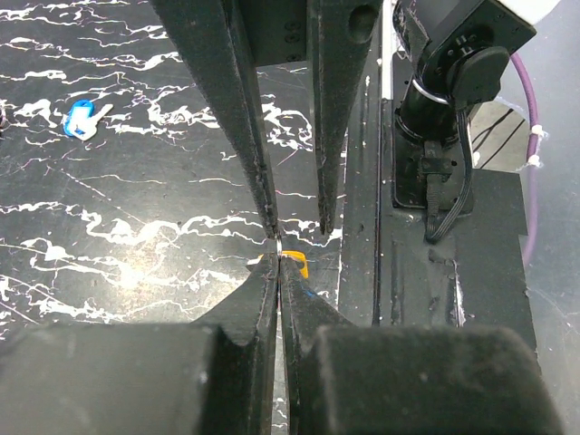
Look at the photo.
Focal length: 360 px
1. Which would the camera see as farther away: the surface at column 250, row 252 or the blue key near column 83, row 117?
the blue key near column 83, row 117
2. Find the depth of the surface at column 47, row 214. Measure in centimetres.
roughly 33.5 centimetres
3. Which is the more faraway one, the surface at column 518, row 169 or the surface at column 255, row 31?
the surface at column 518, row 169
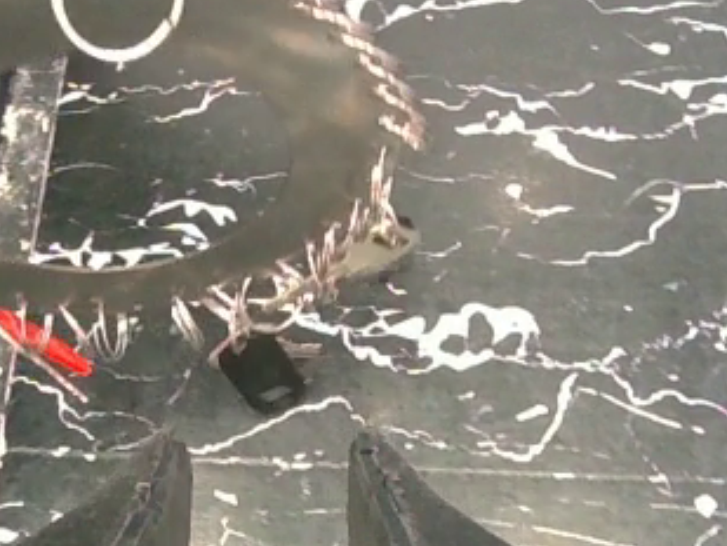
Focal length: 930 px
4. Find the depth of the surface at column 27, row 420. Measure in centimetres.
roughly 34.3 centimetres
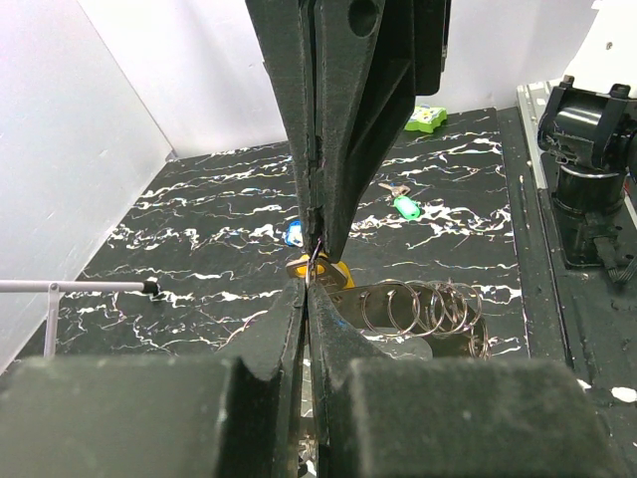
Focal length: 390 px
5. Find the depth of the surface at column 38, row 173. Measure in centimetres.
roughly 64.6 centimetres
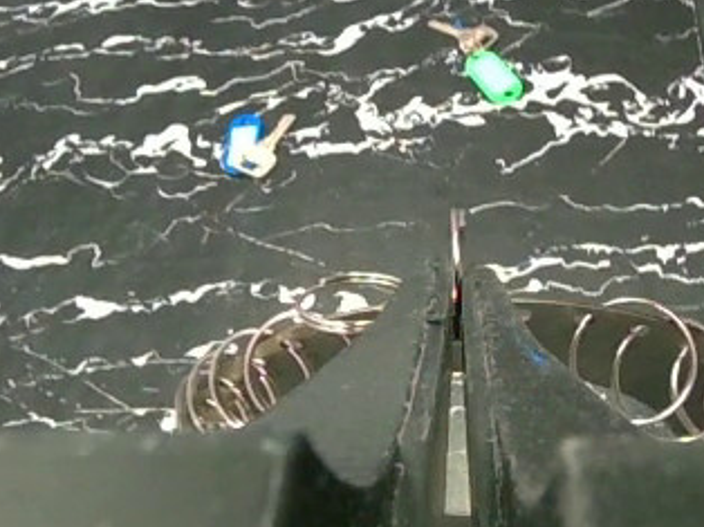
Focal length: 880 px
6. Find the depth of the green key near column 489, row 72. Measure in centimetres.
roughly 54.1 centimetres
